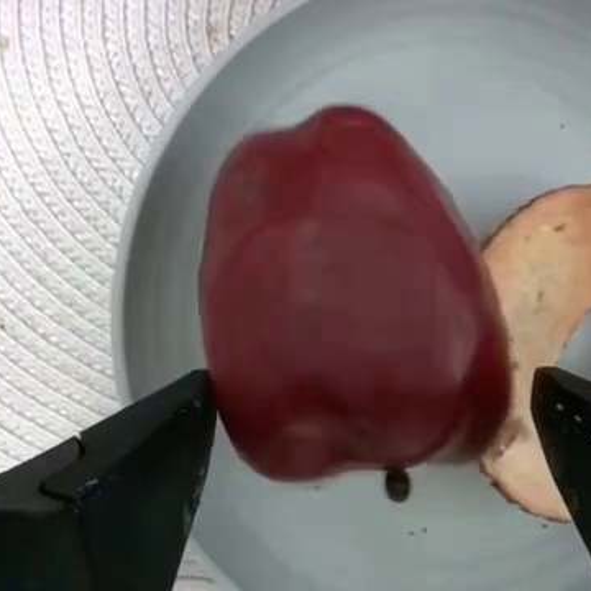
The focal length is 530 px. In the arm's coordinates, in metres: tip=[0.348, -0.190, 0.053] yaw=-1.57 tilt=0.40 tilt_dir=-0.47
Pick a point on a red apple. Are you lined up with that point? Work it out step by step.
Red apple: at (357, 342)
Going straight down, the gripper lands at: (375, 393)
Gap right in the picture ~ -0.006 m
Gap up in the picture ~ 0.011 m
Picture right, in the arm's axes = (cos(yaw), sin(yaw)) = (cos(-1.57), sin(-1.57)) = (0.001, -1.000)
Picture up, in the arm's axes = (-sin(yaw), cos(yaw)) = (1.000, 0.001)
Move = gap right * picture right + gap up * picture up = -0.006 * (0.001, -1.000) + 0.011 * (1.000, 0.001) = (0.011, 0.006) m
Goal = tip + move = (0.348, -0.190) + (0.011, 0.006) = (0.359, -0.184) m
Length of the move = sqrt(0.011**2 + 0.006**2) = 0.013 m
Lined up (within 0.02 m)? 0.013 < 0.02, so yes
